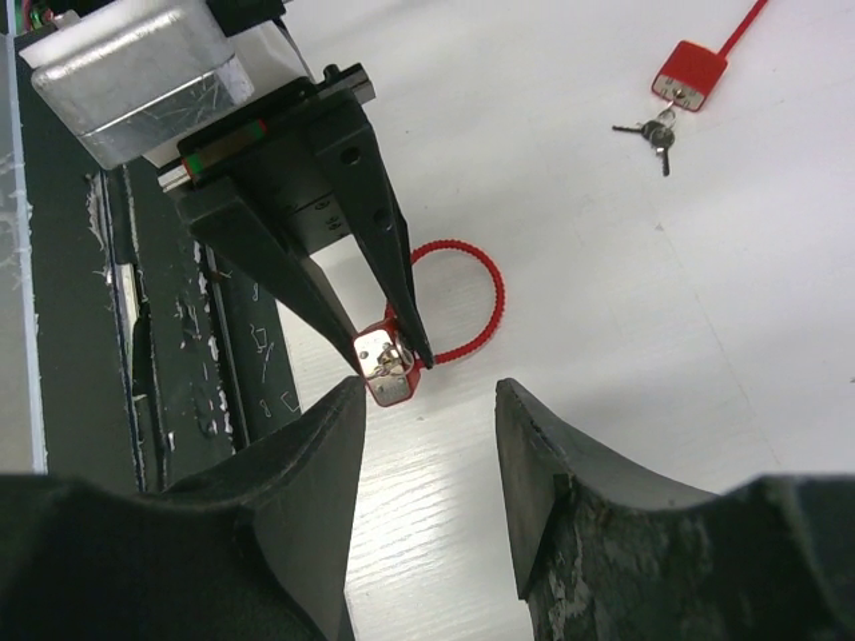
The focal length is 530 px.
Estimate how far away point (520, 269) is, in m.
0.32
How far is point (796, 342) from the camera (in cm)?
28.2
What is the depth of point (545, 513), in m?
0.08
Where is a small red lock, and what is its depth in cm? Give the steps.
Position in the image: (388, 361)
Edge pixels: (368, 327), (405, 400)
Size in pixels = √((405 - 368)² + (400 - 327)²) = 82 px
Real size ≈ 3.3 cm
Depth = focal length · real size / size in pixels = 530 · 3.3 / 82 = 21.3 cm
